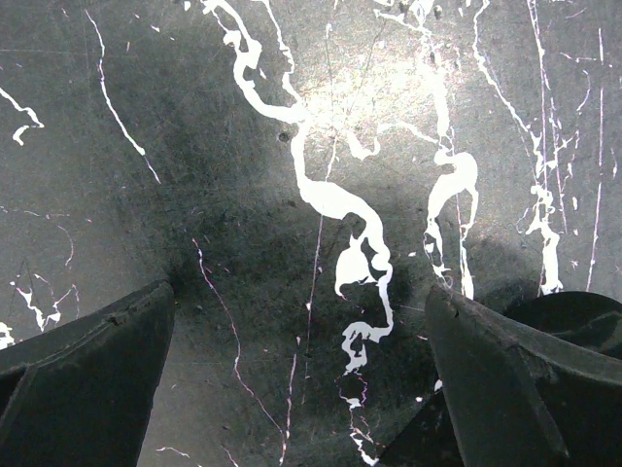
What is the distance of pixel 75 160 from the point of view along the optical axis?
0.441 ft

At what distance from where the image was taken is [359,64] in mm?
139

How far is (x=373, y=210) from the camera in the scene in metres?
0.15

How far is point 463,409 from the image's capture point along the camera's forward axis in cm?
11.7

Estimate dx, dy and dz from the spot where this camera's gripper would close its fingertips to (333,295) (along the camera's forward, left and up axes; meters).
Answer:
(0.011, -0.013, -0.004)

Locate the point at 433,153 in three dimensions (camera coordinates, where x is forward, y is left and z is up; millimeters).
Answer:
(150, -44, 29)

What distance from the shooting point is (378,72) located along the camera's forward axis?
140 millimetres

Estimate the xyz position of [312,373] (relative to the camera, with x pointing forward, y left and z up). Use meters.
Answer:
(0.168, -0.001, -0.056)

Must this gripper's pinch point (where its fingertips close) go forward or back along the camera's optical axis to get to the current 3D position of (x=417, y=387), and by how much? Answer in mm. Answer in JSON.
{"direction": "forward", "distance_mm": 28}

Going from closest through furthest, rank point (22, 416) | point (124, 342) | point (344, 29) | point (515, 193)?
1. point (22, 416)
2. point (124, 342)
3. point (344, 29)
4. point (515, 193)

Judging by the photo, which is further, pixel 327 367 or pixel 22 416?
pixel 327 367

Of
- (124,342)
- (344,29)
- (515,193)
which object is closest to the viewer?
(124,342)

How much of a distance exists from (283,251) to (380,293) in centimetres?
4.2

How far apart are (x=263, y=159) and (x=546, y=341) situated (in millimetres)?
98

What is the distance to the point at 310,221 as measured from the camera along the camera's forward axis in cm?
15.1

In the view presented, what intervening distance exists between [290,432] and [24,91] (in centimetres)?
15.7

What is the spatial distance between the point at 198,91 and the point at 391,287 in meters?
0.10

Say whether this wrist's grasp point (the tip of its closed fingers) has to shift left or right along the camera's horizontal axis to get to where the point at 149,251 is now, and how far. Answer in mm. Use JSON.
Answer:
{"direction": "left", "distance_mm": 52}

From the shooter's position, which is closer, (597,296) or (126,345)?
(126,345)

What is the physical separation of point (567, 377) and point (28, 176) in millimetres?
155

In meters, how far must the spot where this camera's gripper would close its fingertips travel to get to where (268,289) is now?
0.01

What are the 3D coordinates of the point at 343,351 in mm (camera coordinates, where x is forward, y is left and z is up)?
(167, -13, -47)

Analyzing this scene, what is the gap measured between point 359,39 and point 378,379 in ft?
0.42

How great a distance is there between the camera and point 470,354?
0.368 feet

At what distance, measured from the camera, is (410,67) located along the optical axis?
0.463 ft

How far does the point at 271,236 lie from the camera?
150mm
